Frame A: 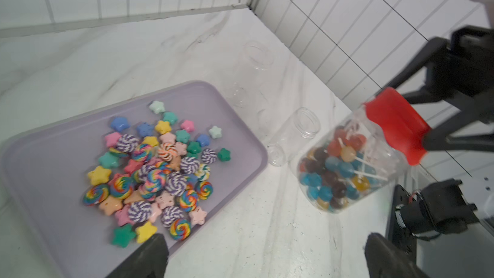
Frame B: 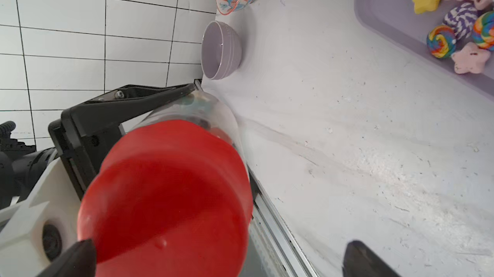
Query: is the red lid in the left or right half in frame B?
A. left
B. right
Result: A
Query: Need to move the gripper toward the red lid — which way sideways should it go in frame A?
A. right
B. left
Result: A
